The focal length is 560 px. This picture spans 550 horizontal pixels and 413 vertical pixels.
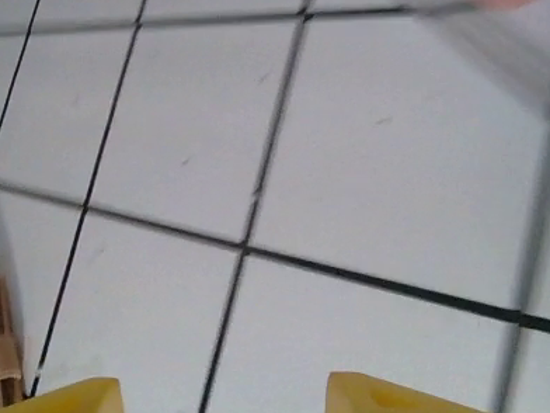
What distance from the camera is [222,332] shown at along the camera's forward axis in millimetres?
220

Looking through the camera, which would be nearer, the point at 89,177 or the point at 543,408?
the point at 543,408

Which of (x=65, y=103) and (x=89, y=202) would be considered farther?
(x=65, y=103)

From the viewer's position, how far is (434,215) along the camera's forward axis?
0.191 meters

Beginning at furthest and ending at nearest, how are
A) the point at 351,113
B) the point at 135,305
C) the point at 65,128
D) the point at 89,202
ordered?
the point at 65,128
the point at 89,202
the point at 135,305
the point at 351,113

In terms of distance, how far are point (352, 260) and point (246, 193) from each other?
5.4 centimetres

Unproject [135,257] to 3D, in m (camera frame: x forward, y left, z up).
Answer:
(0.250, 0.064, -0.023)

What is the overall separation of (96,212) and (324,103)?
128mm

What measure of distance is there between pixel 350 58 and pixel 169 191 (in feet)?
0.318

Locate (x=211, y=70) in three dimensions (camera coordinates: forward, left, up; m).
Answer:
(0.252, 0.030, 0.062)

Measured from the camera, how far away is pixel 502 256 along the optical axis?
0.583 feet

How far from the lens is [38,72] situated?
0.320 meters

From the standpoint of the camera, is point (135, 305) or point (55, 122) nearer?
point (135, 305)

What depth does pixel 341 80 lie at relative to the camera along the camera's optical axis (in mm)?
218

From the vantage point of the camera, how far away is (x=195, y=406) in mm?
218

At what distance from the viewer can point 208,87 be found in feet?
0.823

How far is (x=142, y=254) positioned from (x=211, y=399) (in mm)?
72

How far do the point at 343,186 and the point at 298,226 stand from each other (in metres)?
0.023

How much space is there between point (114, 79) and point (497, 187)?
7.66 inches

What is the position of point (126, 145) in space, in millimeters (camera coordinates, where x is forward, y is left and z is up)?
(269, 74, 30)

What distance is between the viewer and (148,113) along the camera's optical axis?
0.267 metres

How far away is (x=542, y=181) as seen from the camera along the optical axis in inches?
6.98

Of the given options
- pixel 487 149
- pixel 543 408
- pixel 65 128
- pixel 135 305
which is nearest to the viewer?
pixel 543 408
